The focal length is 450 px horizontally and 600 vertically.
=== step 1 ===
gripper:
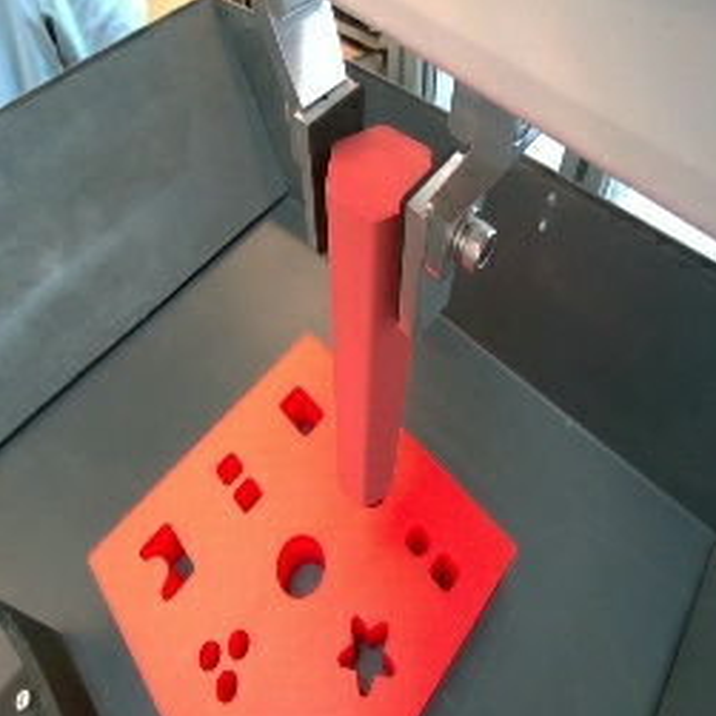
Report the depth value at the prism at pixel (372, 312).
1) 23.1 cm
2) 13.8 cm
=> 2
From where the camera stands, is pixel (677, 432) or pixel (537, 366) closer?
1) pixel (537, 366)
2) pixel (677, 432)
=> 2
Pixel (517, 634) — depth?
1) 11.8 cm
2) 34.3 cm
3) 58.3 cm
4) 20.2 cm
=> 2
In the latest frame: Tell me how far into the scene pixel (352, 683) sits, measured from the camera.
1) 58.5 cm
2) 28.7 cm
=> 2
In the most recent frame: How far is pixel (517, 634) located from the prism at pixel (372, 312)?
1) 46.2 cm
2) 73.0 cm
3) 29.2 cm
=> 3
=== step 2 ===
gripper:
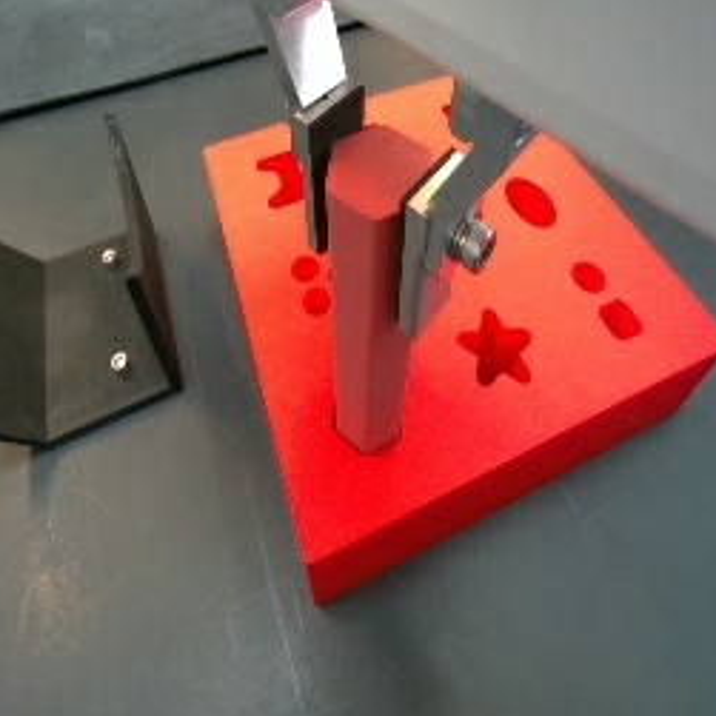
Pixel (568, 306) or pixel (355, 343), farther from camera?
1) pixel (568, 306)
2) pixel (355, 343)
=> 1
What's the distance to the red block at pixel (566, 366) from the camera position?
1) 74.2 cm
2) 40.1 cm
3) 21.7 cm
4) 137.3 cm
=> 3
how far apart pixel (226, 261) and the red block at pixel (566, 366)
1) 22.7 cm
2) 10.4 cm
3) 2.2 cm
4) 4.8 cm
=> 1
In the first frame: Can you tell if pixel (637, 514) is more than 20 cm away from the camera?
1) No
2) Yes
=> 2
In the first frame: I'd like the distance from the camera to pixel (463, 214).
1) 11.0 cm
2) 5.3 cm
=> 1
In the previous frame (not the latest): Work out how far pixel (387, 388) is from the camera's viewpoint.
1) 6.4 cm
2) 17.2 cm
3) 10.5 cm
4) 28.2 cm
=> 2
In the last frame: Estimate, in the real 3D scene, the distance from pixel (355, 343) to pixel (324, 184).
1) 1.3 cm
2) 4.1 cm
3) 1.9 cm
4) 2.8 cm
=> 2
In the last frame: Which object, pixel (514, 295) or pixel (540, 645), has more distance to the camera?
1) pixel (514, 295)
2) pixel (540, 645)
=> 1
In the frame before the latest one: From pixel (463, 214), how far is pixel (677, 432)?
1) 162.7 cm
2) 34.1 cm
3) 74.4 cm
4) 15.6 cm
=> 2
